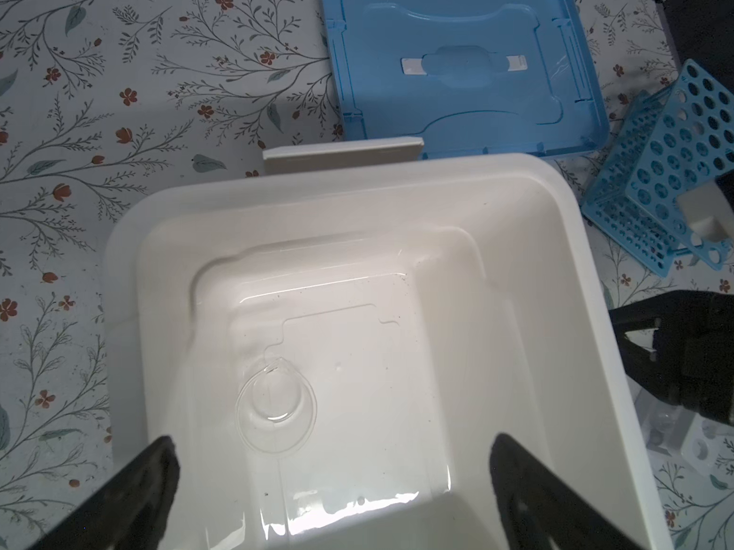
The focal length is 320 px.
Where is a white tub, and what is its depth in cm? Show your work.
Location: (368, 180)
Opposite edges: (108, 383), (618, 353)
Apparent size = sqrt((618 - 108)**2 + (383 - 353)**2) = 511 px
Real size ~ 23.9 cm
Depth = focal length * real size / apparent size = 320 * 23.9 / 511 = 15.0 cm
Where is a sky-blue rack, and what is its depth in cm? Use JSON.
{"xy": [682, 156], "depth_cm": 35.3}
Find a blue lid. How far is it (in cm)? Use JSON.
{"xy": [457, 73], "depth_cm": 38.0}
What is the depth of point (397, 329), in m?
0.324
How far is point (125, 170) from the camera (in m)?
0.306
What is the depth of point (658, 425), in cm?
33.7
